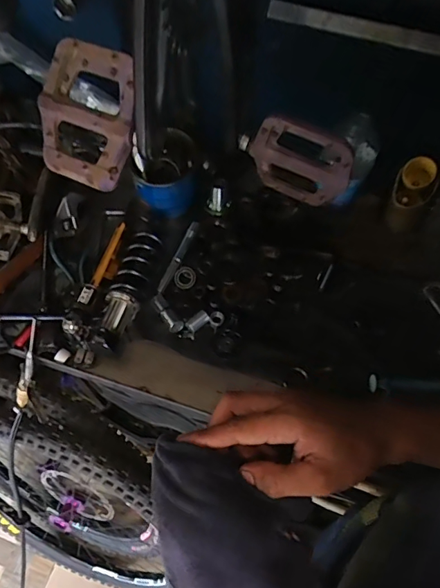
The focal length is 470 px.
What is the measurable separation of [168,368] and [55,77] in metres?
0.381

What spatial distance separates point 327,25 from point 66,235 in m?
0.445

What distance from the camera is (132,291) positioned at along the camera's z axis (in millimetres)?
647

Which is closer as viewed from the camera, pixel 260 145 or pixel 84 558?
pixel 260 145

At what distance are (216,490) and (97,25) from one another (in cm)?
61.8

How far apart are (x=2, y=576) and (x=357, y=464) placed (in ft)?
4.431

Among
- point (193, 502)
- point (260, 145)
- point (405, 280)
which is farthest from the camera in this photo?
point (405, 280)

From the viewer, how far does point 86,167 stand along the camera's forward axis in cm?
42.3

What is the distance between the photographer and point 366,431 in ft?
1.204

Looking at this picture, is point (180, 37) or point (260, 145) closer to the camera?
point (180, 37)

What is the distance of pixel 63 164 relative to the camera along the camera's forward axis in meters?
0.431

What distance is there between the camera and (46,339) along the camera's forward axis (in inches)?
25.19

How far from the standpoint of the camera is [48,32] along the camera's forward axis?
2.192 feet

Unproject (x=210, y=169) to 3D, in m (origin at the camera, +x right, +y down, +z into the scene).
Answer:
(-0.019, -0.201, 0.802)

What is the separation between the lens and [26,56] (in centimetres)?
69.1

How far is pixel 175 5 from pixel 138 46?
3.5 centimetres

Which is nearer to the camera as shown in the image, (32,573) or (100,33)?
(100,33)

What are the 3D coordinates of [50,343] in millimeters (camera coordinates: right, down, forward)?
(-239, 71, 636)

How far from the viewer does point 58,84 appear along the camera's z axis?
1.412ft

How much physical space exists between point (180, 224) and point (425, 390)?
0.429 metres

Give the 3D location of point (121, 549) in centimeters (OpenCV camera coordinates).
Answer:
(-26.0, 67.7, 115.4)

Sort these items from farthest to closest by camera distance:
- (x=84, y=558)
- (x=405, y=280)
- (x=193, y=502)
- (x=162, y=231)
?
(x=84, y=558), (x=162, y=231), (x=405, y=280), (x=193, y=502)

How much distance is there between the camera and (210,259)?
72.5 cm
